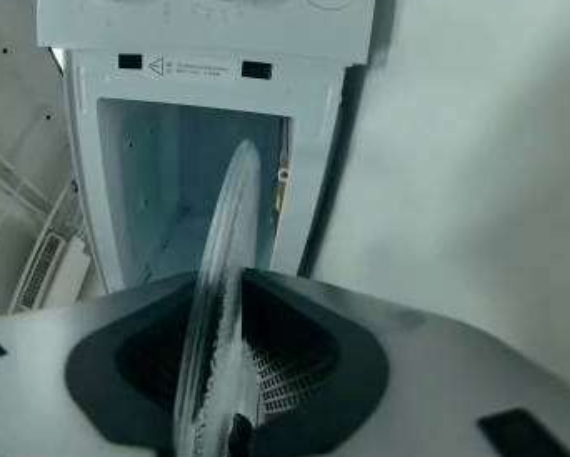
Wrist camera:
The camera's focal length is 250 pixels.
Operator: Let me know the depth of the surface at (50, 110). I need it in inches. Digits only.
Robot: 77.5
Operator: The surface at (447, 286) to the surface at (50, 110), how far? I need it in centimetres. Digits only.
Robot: 362.1
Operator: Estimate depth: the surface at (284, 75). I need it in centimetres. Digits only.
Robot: 15.7
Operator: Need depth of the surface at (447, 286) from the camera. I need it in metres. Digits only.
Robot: 0.097
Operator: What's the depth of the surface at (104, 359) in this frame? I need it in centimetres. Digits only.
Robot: 5.4
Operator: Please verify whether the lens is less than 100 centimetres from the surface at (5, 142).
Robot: no
